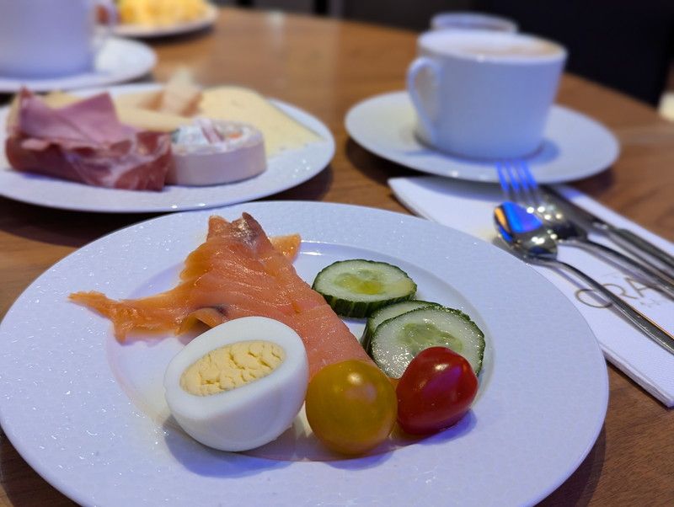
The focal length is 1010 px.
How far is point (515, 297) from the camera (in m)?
0.428
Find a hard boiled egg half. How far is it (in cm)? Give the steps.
Location: (238, 382)
Edge pixels: (175, 419), (303, 345)
Size in the image = √((303 - 175)² + (419 - 345)²) = 148 px
True size ≈ 5.5 cm
Distance = focal length × true size / size in the image = 1010 × 5.5 / 148 = 37.5 cm
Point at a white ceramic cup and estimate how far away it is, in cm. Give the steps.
Location: (484, 91)
Edge pixels: (410, 96), (557, 86)
Size in the image = √((557 - 410)² + (96 - 86)²) = 147 px
True size ≈ 8.3 cm
Distance = focal length × true size / size in the image = 1010 × 8.3 / 147 = 57.0 cm
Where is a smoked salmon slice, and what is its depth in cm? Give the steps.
Location: (237, 294)
Edge pixels: (72, 294), (340, 319)
Size in the image = √((340 - 72)² + (319 - 294)²) = 269 px
True size ≈ 11.3 cm
Distance = focal length × true size / size in the image = 1010 × 11.3 / 269 = 42.4 cm
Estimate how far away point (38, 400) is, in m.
0.364
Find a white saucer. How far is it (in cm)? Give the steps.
Location: (548, 165)
Edge pixels: (348, 130), (616, 155)
Size in the image = √((616 - 348)² + (155 - 130)²) = 269 px
True size ≈ 16.1 cm
Distance = focal length × true size / size in the image = 1010 × 16.1 / 269 = 60.4 cm
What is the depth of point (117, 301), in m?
0.416
